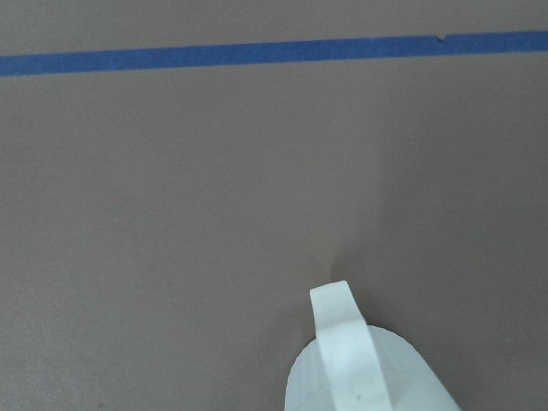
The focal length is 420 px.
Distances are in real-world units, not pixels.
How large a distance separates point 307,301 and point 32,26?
202mm

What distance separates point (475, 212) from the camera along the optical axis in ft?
0.72

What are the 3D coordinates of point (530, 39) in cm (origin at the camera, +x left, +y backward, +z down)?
(-12.7, -20.9, -8.2)

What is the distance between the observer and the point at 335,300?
0.18 m

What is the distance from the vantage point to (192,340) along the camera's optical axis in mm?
231

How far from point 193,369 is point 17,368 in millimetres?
99

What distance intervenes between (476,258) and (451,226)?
0.071ft

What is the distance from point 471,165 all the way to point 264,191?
0.352ft

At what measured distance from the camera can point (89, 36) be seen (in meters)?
0.22

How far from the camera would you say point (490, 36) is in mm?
210

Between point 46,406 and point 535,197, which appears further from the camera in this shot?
point 46,406

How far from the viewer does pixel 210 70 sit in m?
0.22

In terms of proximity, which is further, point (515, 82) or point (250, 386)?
point (250, 386)

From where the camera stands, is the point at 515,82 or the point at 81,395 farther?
the point at 81,395

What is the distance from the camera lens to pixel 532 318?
22.3cm

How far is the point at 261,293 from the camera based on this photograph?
227 mm

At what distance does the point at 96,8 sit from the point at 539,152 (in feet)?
0.78

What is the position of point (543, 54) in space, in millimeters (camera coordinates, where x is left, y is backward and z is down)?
(-135, -210, -76)

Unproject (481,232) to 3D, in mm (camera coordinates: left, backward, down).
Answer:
(-108, -219, 14)

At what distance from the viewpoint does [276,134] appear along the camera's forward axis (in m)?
0.22

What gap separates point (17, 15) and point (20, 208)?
0.327ft
